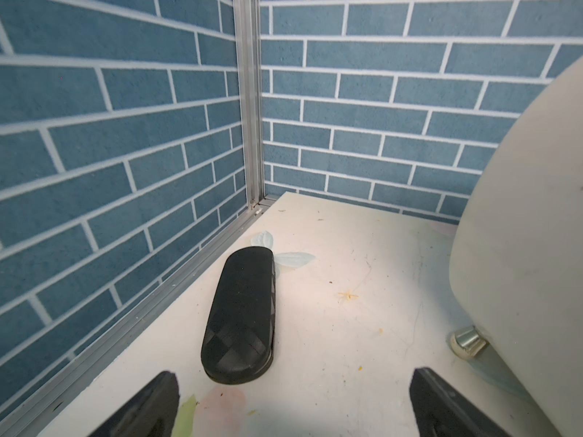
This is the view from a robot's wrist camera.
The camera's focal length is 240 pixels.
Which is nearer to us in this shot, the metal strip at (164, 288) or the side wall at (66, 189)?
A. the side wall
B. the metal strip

A.

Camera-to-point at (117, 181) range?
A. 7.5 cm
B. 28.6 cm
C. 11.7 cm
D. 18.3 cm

B.

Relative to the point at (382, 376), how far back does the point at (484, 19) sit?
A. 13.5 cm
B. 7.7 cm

A.

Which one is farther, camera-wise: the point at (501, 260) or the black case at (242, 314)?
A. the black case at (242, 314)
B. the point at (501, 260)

A.

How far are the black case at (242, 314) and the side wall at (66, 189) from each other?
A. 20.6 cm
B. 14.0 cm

A.

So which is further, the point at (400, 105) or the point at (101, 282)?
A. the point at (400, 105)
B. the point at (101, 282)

A.

